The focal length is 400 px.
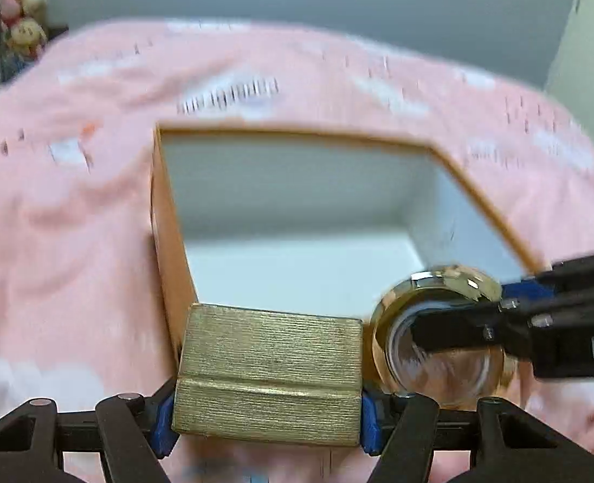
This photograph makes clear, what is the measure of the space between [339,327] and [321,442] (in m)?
0.036

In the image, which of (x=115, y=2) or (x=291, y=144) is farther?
(x=115, y=2)

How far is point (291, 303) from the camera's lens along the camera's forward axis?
1.173 ft

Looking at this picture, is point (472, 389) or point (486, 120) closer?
point (472, 389)

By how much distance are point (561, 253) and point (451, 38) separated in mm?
2127

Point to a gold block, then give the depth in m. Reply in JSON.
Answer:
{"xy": [271, 375], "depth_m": 0.113}

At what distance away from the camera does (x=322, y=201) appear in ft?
1.427

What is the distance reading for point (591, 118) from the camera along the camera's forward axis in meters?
1.877

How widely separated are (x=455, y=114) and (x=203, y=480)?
89.7 centimetres

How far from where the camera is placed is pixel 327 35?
1.190 m

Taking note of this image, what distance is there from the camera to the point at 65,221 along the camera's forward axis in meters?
0.338

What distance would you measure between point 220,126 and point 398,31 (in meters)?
2.042

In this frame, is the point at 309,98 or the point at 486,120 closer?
the point at 309,98

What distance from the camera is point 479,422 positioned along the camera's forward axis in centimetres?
8.3

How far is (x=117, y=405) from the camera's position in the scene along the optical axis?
8.6 centimetres

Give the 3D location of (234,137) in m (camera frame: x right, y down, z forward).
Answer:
(-0.052, -0.090, 0.338)

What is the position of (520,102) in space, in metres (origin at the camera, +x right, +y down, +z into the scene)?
(0.665, -0.425, 1.025)

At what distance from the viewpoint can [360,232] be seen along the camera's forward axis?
0.452 metres
